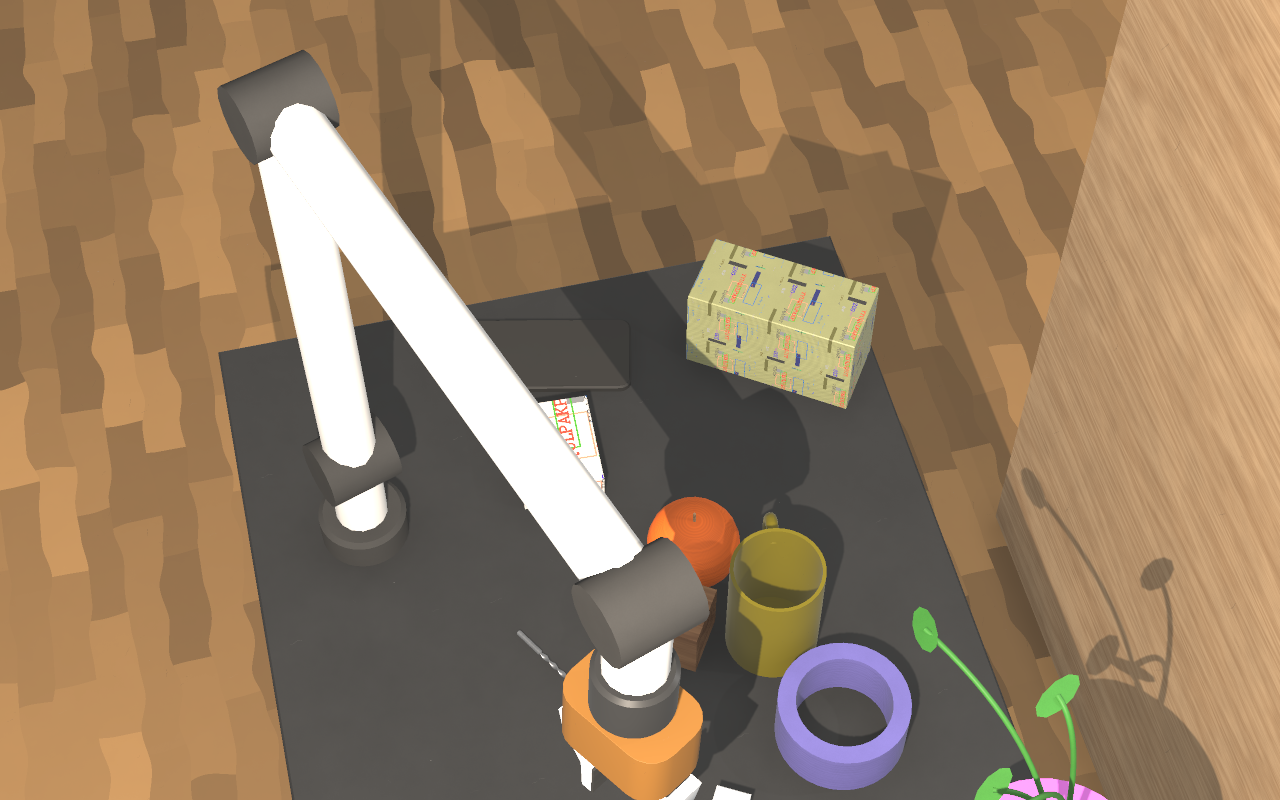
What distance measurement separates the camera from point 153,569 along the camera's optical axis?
2535mm

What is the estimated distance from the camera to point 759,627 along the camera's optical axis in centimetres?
171.7

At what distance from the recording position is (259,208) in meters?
2.842

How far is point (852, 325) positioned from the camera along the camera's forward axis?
1867 mm

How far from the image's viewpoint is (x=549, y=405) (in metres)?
1.895

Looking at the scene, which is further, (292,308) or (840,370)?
(840,370)

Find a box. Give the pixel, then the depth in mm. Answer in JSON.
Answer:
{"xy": [780, 323], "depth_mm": 1868}

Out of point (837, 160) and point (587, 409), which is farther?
point (837, 160)

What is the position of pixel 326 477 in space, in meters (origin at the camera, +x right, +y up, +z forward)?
(-0.246, -0.061, 1.731)

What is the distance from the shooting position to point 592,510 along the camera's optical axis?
1289mm

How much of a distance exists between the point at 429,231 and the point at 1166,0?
1.236 m

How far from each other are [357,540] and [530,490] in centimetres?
53.9

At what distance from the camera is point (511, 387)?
132.7cm

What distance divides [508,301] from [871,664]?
1.636 ft

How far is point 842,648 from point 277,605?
46.6 cm

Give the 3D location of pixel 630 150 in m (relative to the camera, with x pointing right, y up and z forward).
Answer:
(-0.012, 0.328, 2.900)

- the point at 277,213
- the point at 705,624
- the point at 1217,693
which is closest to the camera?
the point at 277,213

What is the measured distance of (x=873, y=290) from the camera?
188.9 cm
